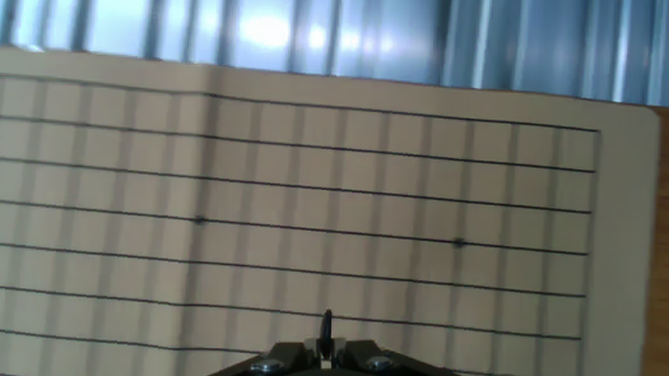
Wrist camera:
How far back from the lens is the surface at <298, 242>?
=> 31.1 centimeters
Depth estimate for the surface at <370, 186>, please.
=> 31.4 centimeters
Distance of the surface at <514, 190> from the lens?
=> 31.7 centimeters
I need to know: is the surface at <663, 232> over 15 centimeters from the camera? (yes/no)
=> yes
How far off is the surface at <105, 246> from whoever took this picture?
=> 30.7 centimeters
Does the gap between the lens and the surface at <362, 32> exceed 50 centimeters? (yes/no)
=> no
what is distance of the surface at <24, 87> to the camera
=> 31.1 centimeters
